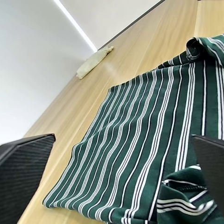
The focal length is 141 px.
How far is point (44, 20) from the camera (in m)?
0.749
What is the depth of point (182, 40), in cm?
31.3
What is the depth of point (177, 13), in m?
0.436
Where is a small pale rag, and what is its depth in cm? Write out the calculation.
Position in the image: (94, 60)
Edge pixels: (77, 76), (108, 47)
Size in pixels = √((108 - 77)² + (76 - 47)²) = 42 px
Actual size ≈ 20.3 cm
Depth = focal length · actual size / size in pixels = 141 · 20.3 / 42 = 68.2 cm
